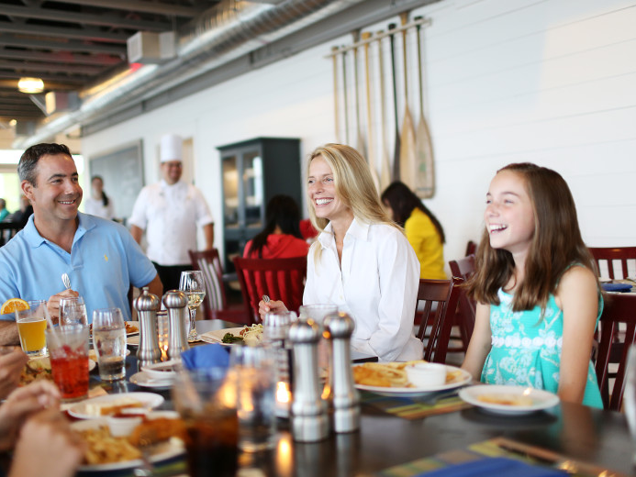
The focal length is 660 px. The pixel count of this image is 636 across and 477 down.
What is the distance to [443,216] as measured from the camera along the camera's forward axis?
527 centimetres

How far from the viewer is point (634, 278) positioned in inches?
144

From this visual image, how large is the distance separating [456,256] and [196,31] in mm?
3386

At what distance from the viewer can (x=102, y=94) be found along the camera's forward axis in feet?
28.8

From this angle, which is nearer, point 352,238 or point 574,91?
point 352,238

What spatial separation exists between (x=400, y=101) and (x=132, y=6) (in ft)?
9.56

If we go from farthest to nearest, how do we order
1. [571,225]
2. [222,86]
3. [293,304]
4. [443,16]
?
[222,86], [443,16], [293,304], [571,225]

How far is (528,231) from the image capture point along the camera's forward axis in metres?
1.75

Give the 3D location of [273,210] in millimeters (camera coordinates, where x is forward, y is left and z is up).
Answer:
(4168, 280, 178)

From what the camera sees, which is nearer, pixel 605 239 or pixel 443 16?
pixel 605 239

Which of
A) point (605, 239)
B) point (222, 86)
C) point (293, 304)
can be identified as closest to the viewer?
point (293, 304)

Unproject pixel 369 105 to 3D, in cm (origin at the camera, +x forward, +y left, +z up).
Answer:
(582, -45, 117)

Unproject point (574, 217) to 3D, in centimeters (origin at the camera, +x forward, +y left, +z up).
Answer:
(176, -68, 6)

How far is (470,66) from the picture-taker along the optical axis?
193 inches

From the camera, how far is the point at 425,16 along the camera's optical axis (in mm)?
5241

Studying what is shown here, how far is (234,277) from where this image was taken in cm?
522

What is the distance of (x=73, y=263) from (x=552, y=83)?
3259 mm

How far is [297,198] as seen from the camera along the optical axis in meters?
6.97

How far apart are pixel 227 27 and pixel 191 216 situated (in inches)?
68.8

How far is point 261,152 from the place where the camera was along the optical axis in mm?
6745

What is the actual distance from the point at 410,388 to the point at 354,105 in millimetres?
5025

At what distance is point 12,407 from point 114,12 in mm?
7378

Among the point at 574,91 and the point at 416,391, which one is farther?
the point at 574,91
